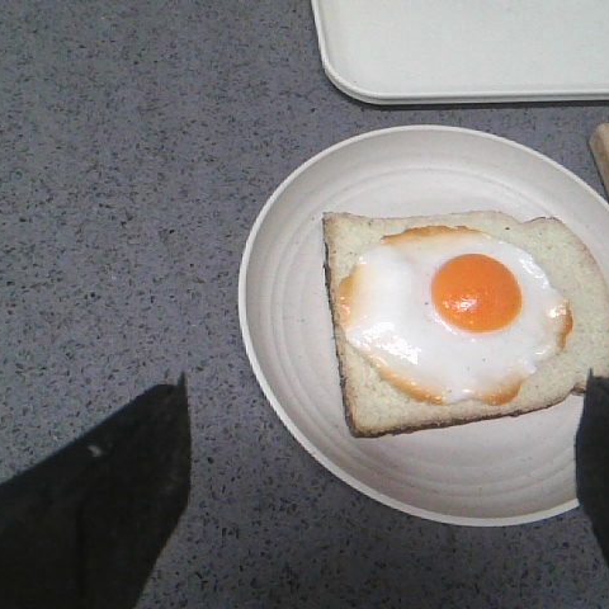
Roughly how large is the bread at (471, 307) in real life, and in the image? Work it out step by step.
Actual size ≈ 13.6 cm
Opposite edges: (333, 327), (607, 289)
Size in pixels = √((607 - 333)² + (327 - 289)²) = 277 px
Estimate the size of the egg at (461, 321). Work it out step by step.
Actual size ≈ 8.9 cm
Opposite edges: (381, 241), (521, 381)
Size in pixels = √((521 - 381)² + (381 - 241)²) = 198 px
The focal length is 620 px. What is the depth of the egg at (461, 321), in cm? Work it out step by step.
Distance from the camera = focal length · actual size / size in pixels = 620 · 8.9 / 198 = 27.9 cm
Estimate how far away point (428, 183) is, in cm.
33.8
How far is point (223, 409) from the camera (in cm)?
26.8
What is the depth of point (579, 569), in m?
0.260
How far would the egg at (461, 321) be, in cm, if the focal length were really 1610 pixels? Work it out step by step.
Distance from the camera = focal length · actual size / size in pixels = 1610 · 8.9 / 198 = 72.4 cm
